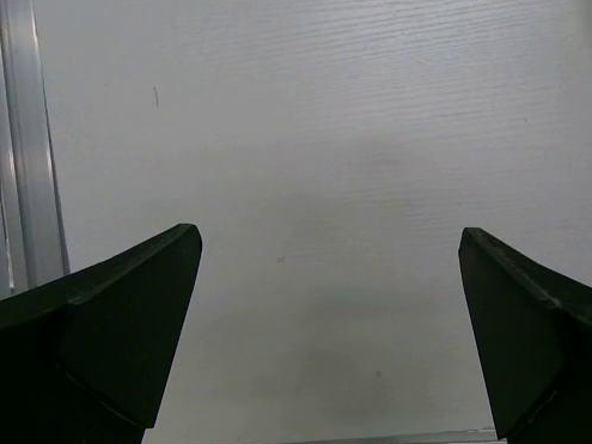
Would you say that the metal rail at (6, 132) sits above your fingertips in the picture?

Yes.

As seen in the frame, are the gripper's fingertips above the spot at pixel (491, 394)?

Yes.

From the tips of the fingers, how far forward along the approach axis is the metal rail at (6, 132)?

That'd be 16.6 centimeters.

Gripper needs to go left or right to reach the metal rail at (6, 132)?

From what I can see, left.

